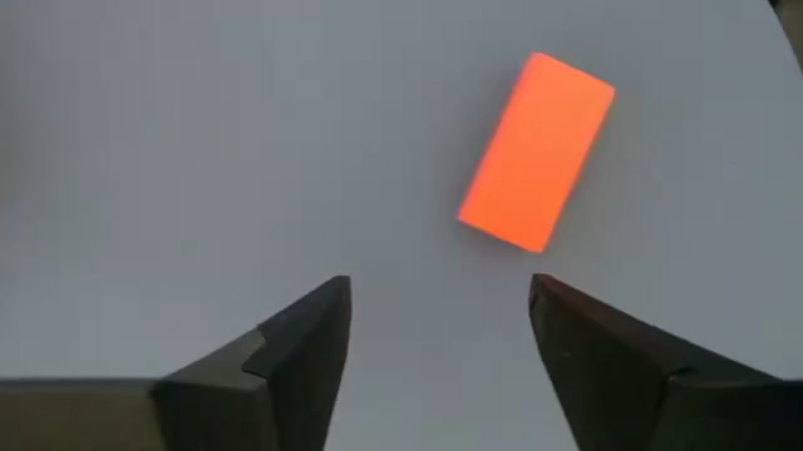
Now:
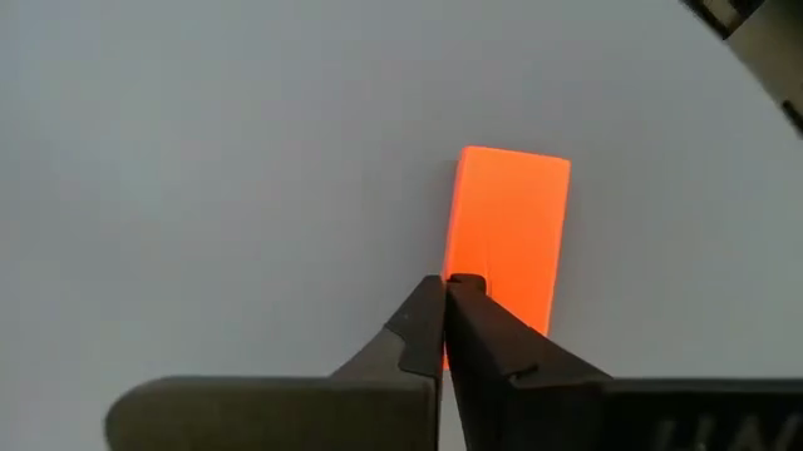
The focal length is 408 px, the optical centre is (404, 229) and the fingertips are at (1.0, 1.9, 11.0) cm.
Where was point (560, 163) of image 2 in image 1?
[605, 89]
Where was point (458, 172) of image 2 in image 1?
[516, 85]
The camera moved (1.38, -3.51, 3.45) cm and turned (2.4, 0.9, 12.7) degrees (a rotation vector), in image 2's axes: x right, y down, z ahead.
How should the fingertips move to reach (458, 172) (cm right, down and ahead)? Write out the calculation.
Match in image 1: (516, 85)
Lens distortion: small
Without the rotation = (516, 85) rotated by (-2.4, -0.9, -12.7) degrees = (476, 84)
Parallax in y = 84 - 172 = -88 px
Pixels from centre = 84 - 229 = -145 px
Depth = (focal length * move down - pixels from centre * move ahead) / parallax = (408 * (-3.51) - (-145) * 3.45) / (-88) = (-1432.08 - (-500.25)) / (-88) = -931.83 / (-88) = 10.6 cm
Right of the camera = (x - centre x) * depth / focal length = (458 - 404) * 10.6 / 408 = 1.4 cm
Down from the camera = (y - centre y) * depth / focal length = (172 - 229) * 10.6 / 408 = -1.5 cm
From the fingertips = (right, down, depth) - fingertips = (1.4, -1.5, 10.6) - (1.0, 1.9, 11.0) = (0.4, -3.4, -0.4) cm
Between the fingers? no
